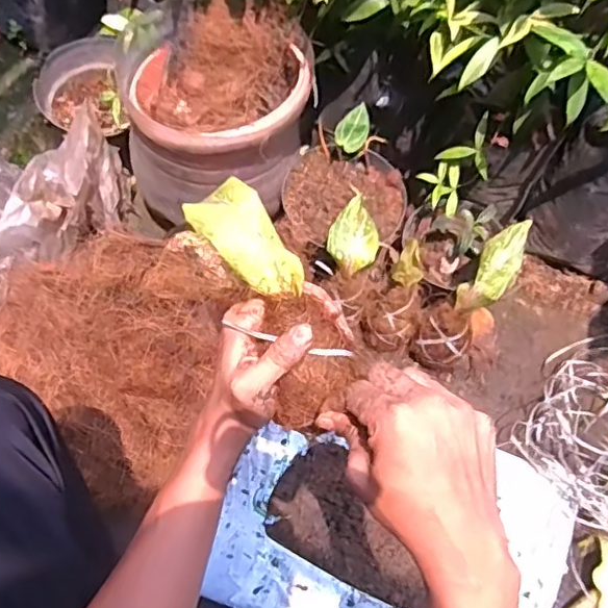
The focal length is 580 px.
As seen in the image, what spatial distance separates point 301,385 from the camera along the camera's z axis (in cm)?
41.5

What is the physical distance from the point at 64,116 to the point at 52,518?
2.520 ft

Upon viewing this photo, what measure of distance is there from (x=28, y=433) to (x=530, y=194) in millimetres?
840

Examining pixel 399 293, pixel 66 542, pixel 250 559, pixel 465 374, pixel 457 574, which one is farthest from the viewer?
pixel 465 374

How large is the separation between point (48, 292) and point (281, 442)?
346 mm

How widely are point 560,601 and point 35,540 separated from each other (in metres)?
0.646

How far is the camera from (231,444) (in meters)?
0.427

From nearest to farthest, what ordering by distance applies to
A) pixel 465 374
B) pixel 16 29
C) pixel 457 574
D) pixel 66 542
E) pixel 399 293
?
pixel 457 574 → pixel 66 542 → pixel 399 293 → pixel 465 374 → pixel 16 29

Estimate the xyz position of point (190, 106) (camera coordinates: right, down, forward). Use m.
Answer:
(-0.157, -0.257, 0.833)

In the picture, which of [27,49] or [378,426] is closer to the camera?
[378,426]

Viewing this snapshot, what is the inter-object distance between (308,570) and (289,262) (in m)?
0.402

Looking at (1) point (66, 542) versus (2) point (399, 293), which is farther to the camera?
(2) point (399, 293)

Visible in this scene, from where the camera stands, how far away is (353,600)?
616 mm

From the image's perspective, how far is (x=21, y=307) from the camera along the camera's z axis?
747 mm

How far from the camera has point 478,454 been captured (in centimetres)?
34.0

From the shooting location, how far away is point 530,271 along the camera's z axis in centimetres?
98.3

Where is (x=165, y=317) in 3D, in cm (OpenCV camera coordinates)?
(-17.1, 1.9, 71.0)

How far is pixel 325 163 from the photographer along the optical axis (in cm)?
87.0

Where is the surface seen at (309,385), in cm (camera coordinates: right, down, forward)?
(0.3, 6.0, 41.5)

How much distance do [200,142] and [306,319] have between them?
1.308 ft

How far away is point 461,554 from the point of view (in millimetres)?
311

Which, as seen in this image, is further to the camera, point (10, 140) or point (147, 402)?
point (10, 140)

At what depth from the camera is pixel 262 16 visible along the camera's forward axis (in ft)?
2.683
